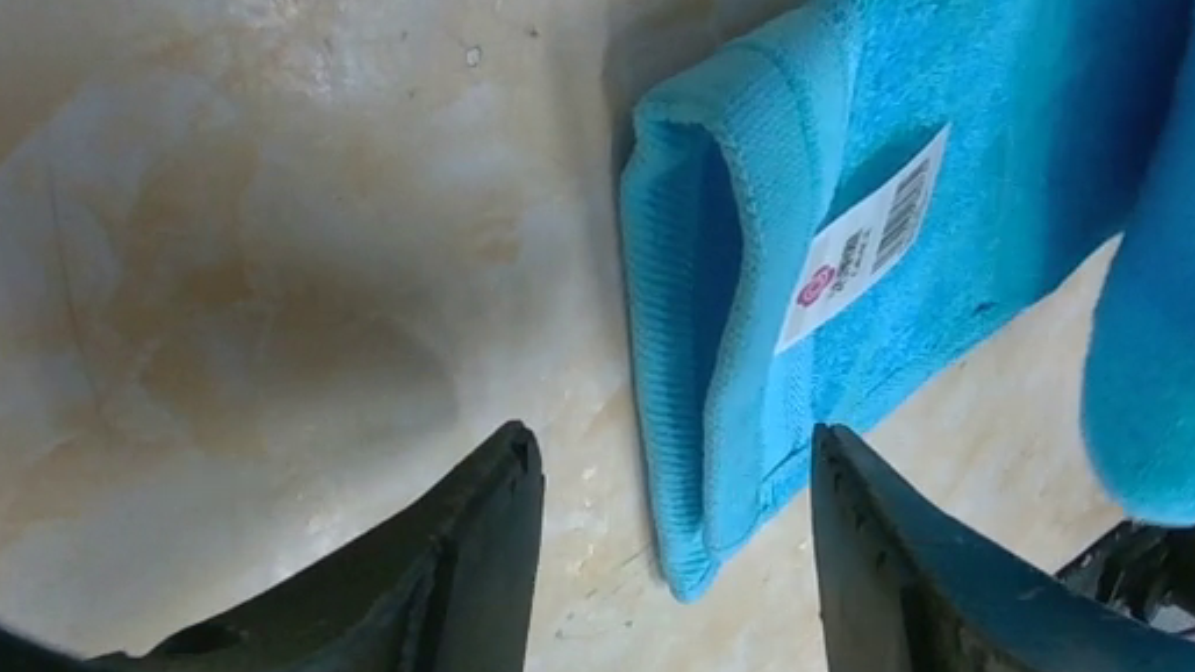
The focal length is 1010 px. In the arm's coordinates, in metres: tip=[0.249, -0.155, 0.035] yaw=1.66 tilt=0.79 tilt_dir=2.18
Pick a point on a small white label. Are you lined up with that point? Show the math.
Small white label: pixel (866, 238)
Going straight down, the gripper lands at: (565, 375)
Offset right in the image ≈ 0.052 m
Offset up in the image ≈ 0.016 m
Image right, in the arm's axes = (cos(yaw), sin(yaw)) = (cos(1.66), sin(1.66)) = (-0.089, 0.996)
Image up, in the arm's axes = (-sin(yaw), cos(yaw)) = (-0.996, -0.089)
Move = offset right · image right + offset up · image up = 0.052 · (-0.089, 0.996) + 0.016 · (-0.996, -0.089) = (-0.021, 0.050) m
Goal = tip + move = (0.249, -0.155) + (-0.021, 0.050) = (0.228, -0.105) m
Distance to move = √((-0.021)² + 0.050²) = 0.054 m
Lined up (within 0.02 m)? 0.054 ≥ 0.02, so no
